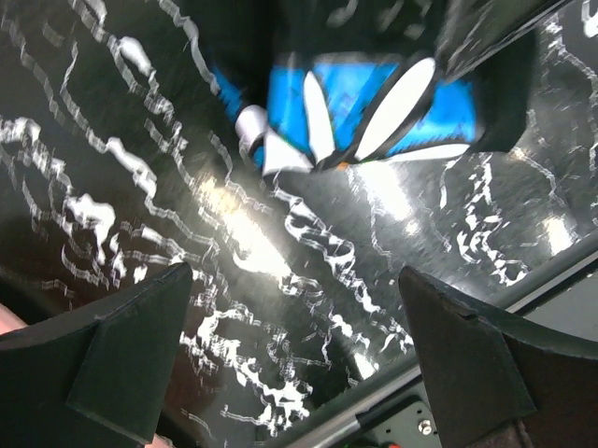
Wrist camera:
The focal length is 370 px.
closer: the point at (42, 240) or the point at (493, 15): The point at (493, 15)
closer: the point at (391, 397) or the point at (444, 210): The point at (444, 210)
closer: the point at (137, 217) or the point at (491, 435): The point at (491, 435)
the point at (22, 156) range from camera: 27.7 centimeters
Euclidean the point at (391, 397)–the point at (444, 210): 21.6 centimeters
